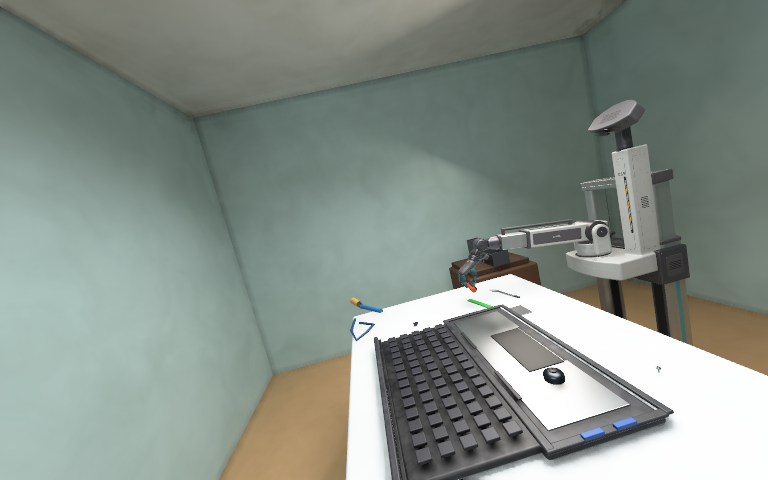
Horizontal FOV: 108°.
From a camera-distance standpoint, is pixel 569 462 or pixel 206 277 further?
pixel 206 277

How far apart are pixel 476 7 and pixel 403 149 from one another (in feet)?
3.887

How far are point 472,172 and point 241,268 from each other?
2501 millimetres

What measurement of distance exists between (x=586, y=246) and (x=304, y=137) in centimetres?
241.3

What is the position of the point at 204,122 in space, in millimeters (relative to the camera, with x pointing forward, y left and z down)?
(2576, 1657, -1085)

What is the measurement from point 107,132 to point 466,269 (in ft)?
7.032

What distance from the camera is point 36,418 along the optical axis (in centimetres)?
96.4

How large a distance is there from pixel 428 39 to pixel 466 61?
27.91 inches

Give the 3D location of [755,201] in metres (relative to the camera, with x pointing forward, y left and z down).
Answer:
(1.910, -2.542, -0.263)

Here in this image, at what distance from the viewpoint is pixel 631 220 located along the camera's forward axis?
4.391 ft

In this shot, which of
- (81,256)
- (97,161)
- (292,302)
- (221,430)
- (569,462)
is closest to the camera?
(569,462)

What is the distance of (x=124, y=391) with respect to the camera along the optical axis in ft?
4.242

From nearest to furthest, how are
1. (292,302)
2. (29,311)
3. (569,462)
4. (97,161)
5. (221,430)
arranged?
1. (569,462)
2. (29,311)
3. (97,161)
4. (221,430)
5. (292,302)

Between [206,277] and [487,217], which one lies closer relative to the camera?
[206,277]

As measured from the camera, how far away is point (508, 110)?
2.833m

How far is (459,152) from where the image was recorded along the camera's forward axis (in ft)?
9.272

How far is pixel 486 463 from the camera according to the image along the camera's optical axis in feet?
2.076

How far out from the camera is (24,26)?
1.260 m

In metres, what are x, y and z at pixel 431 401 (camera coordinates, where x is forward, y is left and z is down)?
(0.861, -0.147, 0.498)

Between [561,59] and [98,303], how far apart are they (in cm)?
407.4

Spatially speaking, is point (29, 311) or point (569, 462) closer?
point (569, 462)

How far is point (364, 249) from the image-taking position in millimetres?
2829

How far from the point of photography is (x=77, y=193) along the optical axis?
1.309 meters
